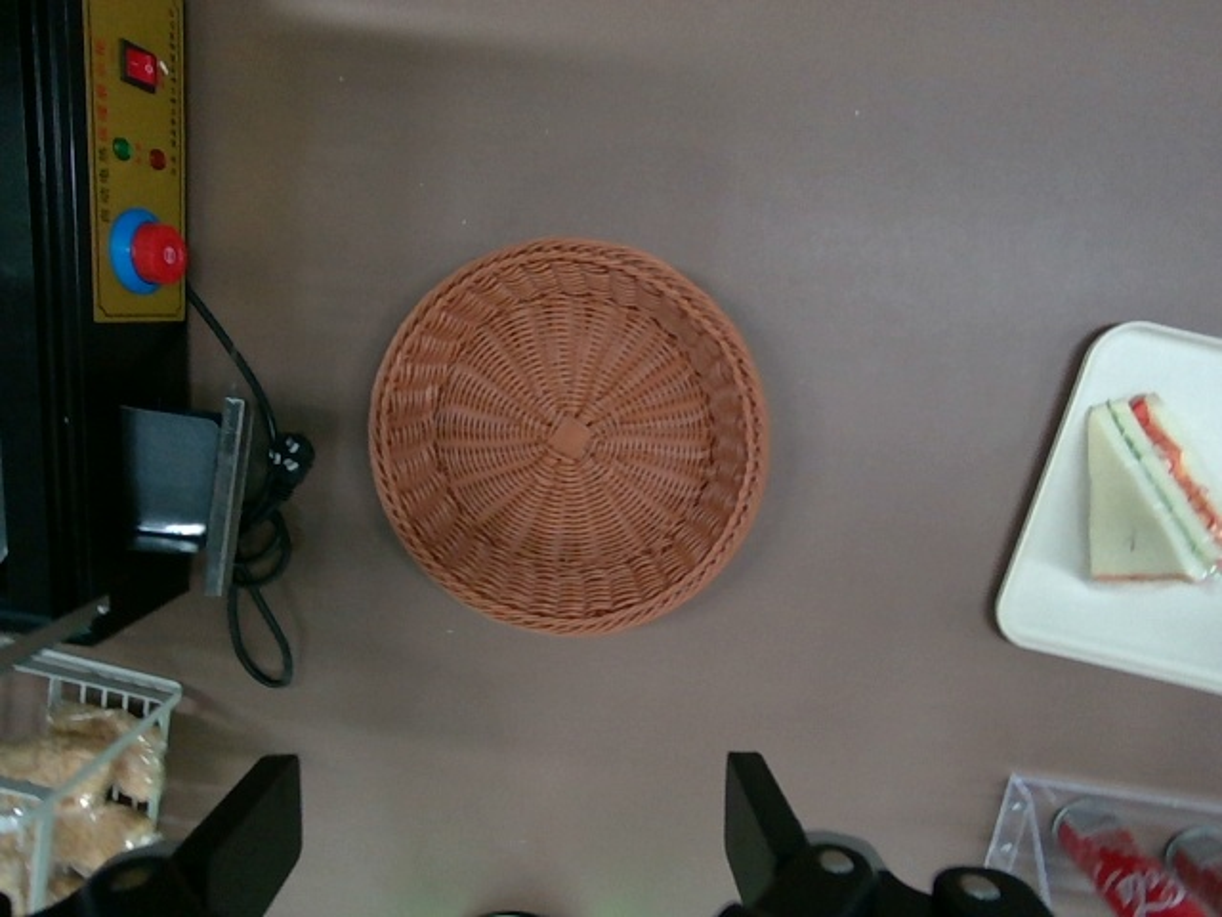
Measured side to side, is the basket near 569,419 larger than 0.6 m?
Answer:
no
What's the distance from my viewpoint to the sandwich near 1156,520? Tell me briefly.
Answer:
0.506 m.
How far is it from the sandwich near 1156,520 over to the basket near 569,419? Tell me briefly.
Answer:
0.418 m or so.
